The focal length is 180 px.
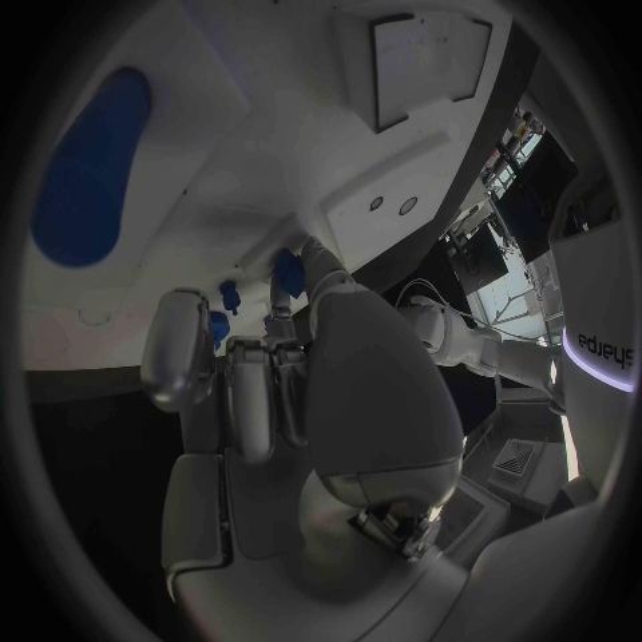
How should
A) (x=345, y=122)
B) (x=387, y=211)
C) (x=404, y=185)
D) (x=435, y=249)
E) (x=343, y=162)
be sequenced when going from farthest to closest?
(x=435, y=249)
(x=387, y=211)
(x=404, y=185)
(x=343, y=162)
(x=345, y=122)

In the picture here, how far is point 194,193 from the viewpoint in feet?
0.199

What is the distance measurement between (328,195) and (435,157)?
0.302ft

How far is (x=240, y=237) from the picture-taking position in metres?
0.100

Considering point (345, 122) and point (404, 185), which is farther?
point (404, 185)

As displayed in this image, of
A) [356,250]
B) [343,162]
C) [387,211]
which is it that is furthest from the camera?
[356,250]

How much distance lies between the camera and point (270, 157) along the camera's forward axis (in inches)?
2.68

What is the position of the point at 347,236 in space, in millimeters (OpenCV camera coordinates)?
(26, -59, 149)

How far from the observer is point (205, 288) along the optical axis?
0.118m

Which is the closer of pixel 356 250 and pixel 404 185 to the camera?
pixel 404 185

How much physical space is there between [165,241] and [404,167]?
152 mm

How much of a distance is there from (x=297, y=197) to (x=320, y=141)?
1.23 inches

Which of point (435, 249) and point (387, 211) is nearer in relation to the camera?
point (387, 211)

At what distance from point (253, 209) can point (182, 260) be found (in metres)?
0.049

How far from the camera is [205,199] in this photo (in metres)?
0.067

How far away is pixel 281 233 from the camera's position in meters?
0.110

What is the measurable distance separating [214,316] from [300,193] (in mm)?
115

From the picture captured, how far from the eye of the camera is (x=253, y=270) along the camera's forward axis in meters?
0.122

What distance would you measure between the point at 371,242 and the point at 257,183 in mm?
145

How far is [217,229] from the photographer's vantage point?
0.279 feet

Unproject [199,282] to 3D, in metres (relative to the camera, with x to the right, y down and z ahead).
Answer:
(-0.083, -0.021, 0.110)

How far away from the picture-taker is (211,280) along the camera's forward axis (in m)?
0.116

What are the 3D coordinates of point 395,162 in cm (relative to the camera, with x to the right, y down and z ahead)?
(5.3, -8.7, 9.9)
